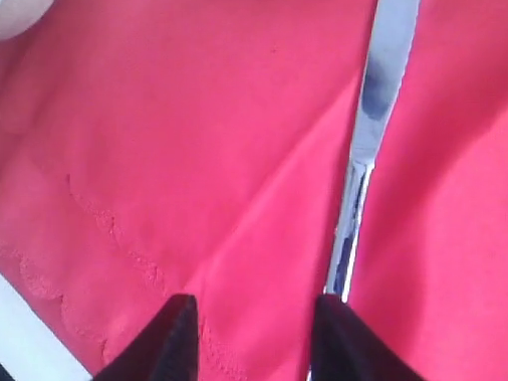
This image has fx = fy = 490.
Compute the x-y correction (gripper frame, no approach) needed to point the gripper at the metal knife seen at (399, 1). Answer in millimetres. right 60 millimetres and up 76 millimetres
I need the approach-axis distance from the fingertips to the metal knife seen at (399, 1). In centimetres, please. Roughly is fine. 12 centimetres
